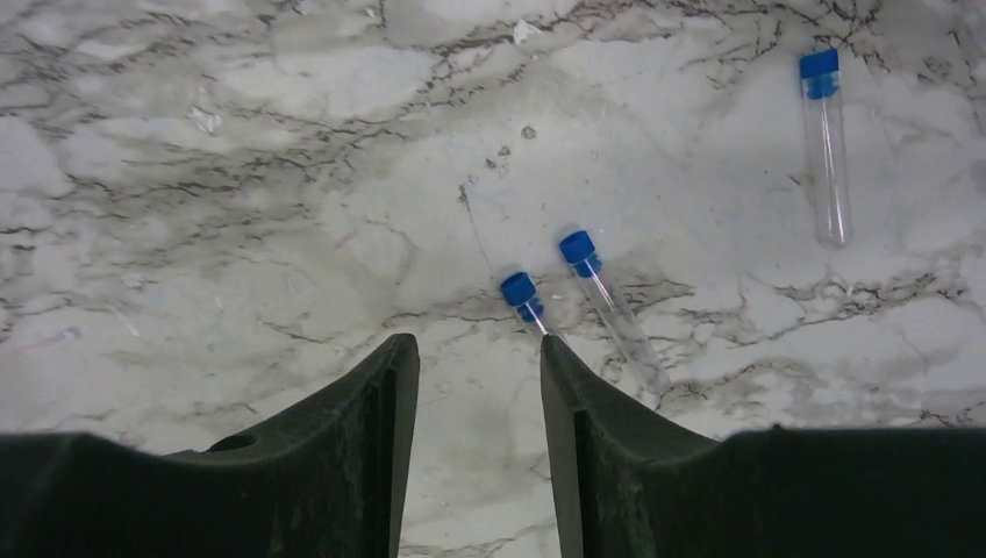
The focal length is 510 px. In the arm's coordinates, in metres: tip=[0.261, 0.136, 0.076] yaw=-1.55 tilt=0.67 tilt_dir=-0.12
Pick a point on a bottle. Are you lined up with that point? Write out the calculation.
Bottle: pixel (577, 244)
Spot straight below the gripper: (467, 295)
Error right in the picture ≈ 0.043 m
Error up in the picture ≈ 0.021 m
Picture right, in the arm's axes = (cos(yaw), sin(yaw)) = (cos(-1.55), sin(-1.55)) = (0.021, -1.000)
Picture up, in the arm's axes = (-sin(yaw), cos(yaw)) = (1.000, 0.021)
Move = error right · picture right + error up · picture up = 0.043 · (0.021, -1.000) + 0.021 · (1.000, 0.021) = (0.022, -0.043) m
Target = tip + move = (0.261, 0.136) + (0.022, -0.043) = (0.283, 0.093) m
Distance to move = √(0.022² + (-0.043)²) = 0.048 m
Lined up (within 0.02 m)? 0.048 ≥ 0.02, so no
